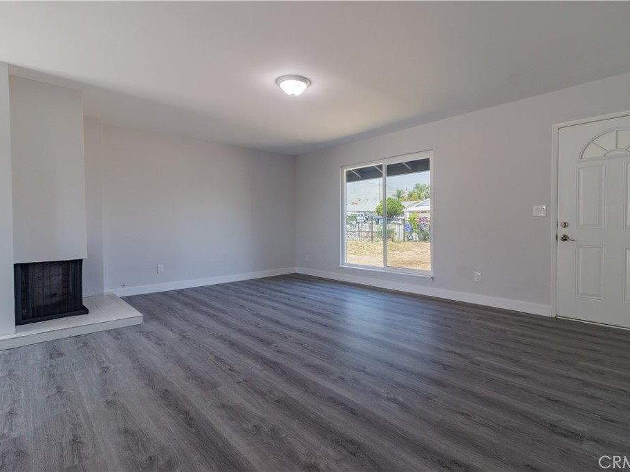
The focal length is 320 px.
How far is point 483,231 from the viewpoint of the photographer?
4.27 meters

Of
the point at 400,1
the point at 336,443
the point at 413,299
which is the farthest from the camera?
the point at 413,299

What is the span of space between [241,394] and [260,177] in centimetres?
503

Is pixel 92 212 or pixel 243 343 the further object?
pixel 92 212

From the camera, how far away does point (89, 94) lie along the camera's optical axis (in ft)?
12.0

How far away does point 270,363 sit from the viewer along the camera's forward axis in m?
2.55

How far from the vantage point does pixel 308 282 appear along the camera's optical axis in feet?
19.8

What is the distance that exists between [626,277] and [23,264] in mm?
6040

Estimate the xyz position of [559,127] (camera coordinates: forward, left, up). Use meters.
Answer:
(3.61, -2.74, 1.22)

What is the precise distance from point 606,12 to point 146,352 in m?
4.37

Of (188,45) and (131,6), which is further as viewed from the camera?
(188,45)

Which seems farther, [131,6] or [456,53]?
[456,53]

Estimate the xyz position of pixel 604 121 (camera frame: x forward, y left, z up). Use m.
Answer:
(3.34, -3.01, 1.19)

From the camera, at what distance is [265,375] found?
2.36 m

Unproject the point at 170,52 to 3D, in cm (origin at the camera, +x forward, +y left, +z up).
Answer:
(277, 123, 157)

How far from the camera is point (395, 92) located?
362cm

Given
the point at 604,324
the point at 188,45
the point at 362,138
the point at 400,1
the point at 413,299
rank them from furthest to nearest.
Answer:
the point at 362,138 → the point at 413,299 → the point at 604,324 → the point at 188,45 → the point at 400,1

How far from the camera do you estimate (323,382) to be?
2.24m

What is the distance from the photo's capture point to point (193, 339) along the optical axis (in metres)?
3.09

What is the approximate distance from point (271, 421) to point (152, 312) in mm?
2843

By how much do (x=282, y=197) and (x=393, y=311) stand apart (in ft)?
12.6

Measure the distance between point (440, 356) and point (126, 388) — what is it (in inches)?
92.0

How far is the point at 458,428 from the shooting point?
1.73 m
